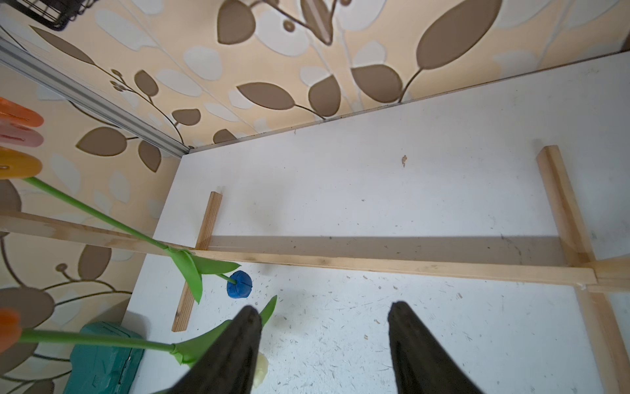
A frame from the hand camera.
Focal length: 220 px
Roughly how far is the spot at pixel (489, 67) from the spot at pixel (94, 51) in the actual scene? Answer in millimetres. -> Approx. 651 mm.
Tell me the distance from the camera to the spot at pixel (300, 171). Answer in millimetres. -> Approx. 449 mm.
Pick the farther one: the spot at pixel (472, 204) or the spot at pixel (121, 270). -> The spot at pixel (121, 270).
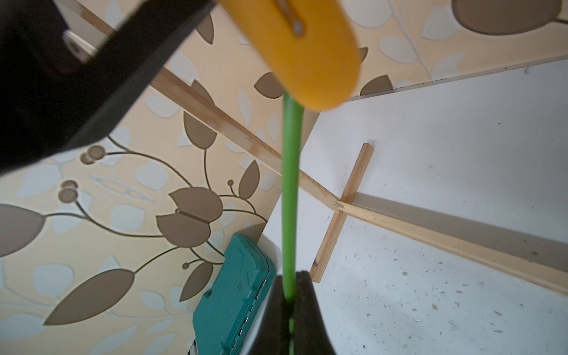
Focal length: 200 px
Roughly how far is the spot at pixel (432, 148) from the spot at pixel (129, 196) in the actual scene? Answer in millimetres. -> Approx. 596 mm.
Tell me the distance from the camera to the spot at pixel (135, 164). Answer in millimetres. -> Approx. 428 mm.
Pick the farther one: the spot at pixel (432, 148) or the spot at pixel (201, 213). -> The spot at pixel (201, 213).
